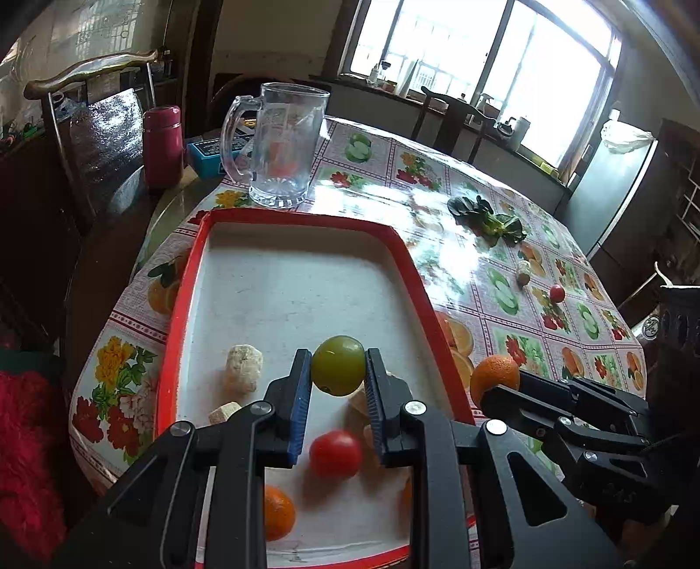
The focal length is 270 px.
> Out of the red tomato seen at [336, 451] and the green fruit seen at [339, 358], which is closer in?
The green fruit.
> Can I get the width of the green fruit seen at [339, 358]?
0.9 in.
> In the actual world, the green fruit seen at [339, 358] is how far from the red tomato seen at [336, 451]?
2.6 in.
